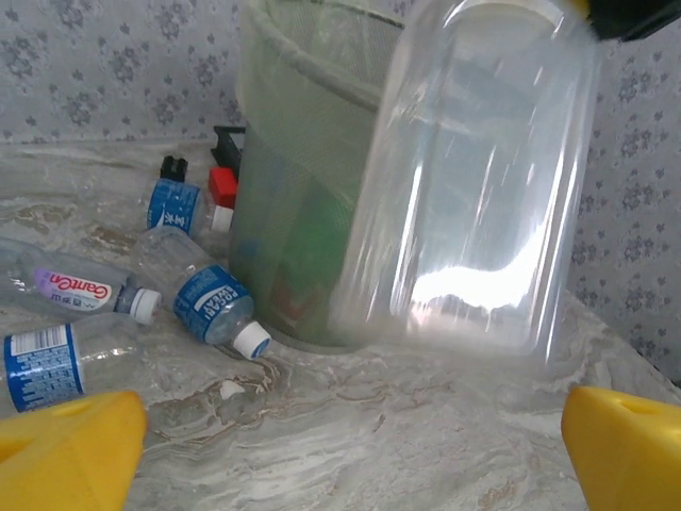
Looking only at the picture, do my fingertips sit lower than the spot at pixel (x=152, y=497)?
No.
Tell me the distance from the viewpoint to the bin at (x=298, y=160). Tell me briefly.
0.299 metres, roughly.
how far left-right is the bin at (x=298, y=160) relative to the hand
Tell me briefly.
Best guess: 0.038 metres left.
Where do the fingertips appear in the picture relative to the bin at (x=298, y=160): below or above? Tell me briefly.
The fingertips appear below the bin at (x=298, y=160) in the picture.
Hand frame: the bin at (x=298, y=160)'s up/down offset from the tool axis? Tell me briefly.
Approximately 0.005 metres up.
